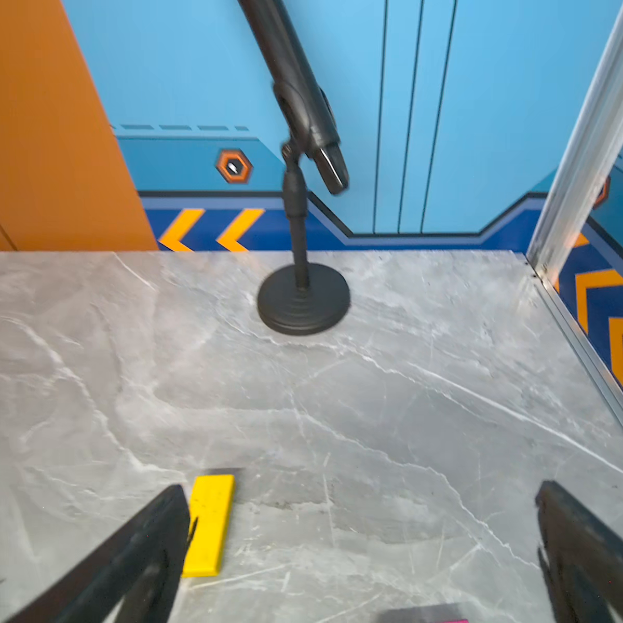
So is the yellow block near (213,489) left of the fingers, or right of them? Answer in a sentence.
In this image, the yellow block near (213,489) sits on the gripper's left.
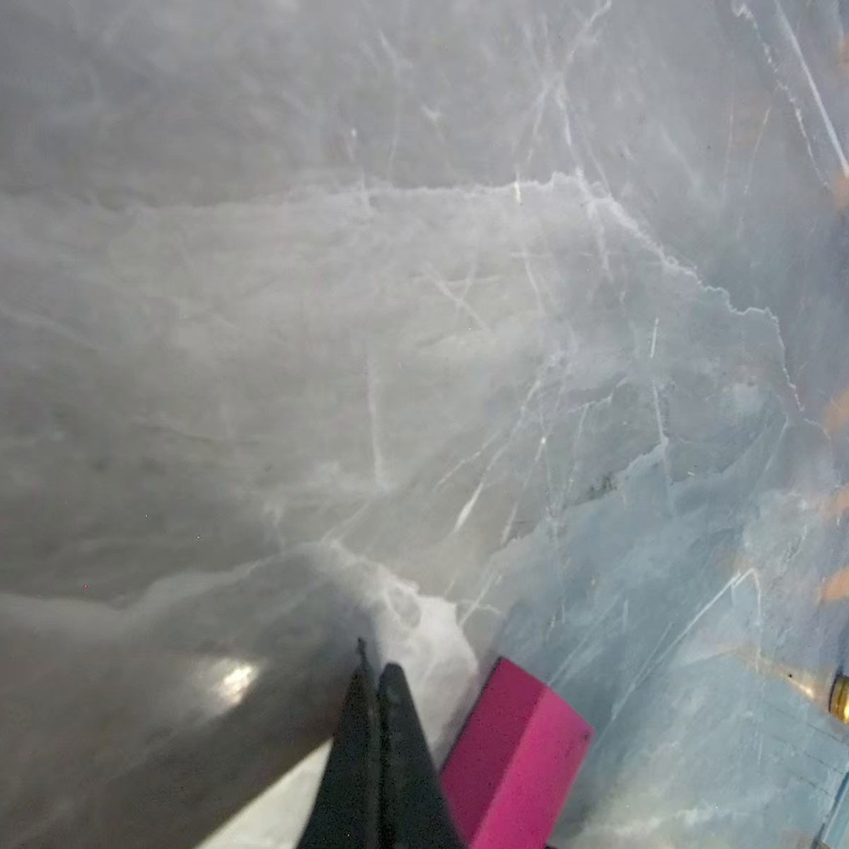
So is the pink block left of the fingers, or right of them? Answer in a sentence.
In this image, the pink block sits on the gripper's right.
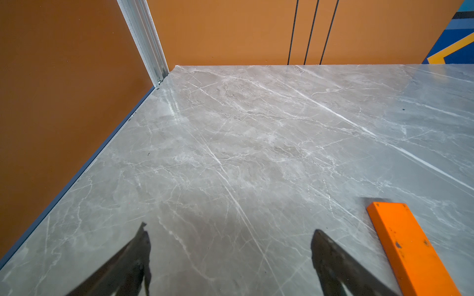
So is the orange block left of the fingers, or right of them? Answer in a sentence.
In this image, the orange block sits on the gripper's right.
